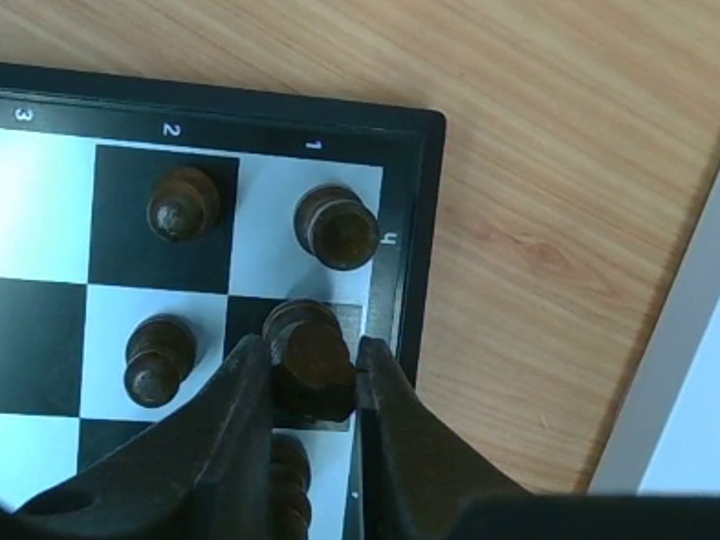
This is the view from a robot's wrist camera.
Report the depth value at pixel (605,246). 210 mm
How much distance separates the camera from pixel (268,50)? 187 mm
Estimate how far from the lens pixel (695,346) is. 198 mm
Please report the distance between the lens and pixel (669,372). 203 mm
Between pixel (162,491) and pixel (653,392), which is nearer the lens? Pixel (162,491)
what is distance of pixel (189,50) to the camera 185 mm
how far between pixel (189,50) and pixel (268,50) 19 mm
